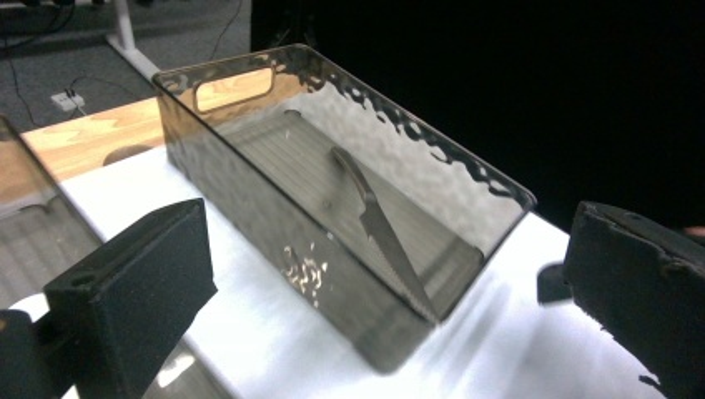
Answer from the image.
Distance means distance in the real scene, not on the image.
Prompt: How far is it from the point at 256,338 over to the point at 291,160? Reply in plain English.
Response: Looks like 17.3 cm.

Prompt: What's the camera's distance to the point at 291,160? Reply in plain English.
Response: Roughly 34.7 cm from the viewpoint.

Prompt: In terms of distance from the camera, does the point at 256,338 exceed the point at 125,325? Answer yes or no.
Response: yes

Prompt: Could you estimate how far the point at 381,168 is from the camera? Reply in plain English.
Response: Close to 35.8 cm.

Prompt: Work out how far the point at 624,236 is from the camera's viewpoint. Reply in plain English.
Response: That's 7.1 cm.

